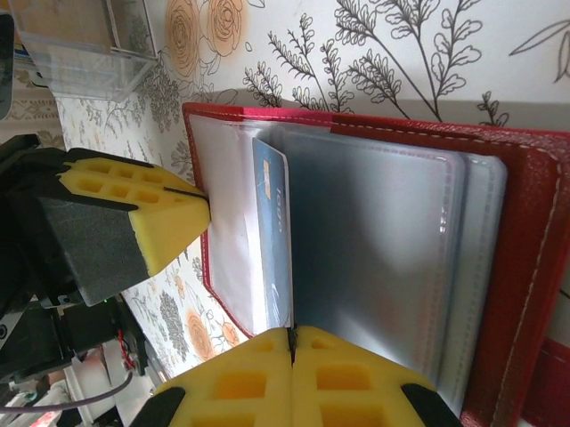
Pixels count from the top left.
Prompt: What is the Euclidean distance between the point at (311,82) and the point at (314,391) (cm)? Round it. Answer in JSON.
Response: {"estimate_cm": 9}

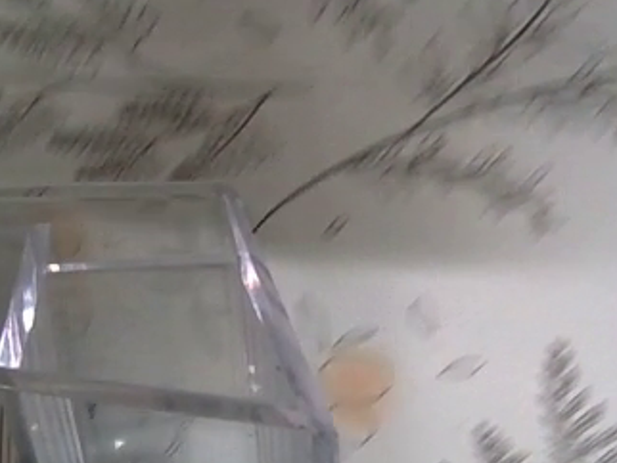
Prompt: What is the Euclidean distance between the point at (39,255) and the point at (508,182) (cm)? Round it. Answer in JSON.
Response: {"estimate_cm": 8}

